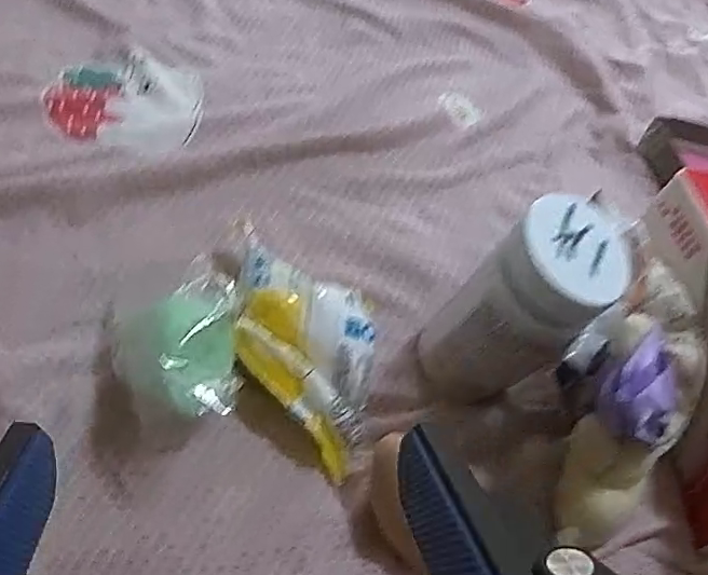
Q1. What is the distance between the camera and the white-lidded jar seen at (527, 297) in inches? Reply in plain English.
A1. 9.4 inches.

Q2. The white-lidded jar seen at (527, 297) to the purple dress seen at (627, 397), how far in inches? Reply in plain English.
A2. Roughly 2.1 inches.

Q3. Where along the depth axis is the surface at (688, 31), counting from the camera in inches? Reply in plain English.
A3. 25.8 inches, roughly.

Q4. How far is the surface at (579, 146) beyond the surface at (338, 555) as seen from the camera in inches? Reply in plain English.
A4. Around 8.3 inches, I think.

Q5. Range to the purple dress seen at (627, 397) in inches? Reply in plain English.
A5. Looks like 9.1 inches.

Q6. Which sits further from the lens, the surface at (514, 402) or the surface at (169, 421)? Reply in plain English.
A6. The surface at (514, 402) is farther.

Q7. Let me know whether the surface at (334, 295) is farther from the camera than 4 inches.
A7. yep

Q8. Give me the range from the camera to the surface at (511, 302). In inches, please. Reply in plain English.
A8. The surface at (511, 302) sits about 9.7 inches away.

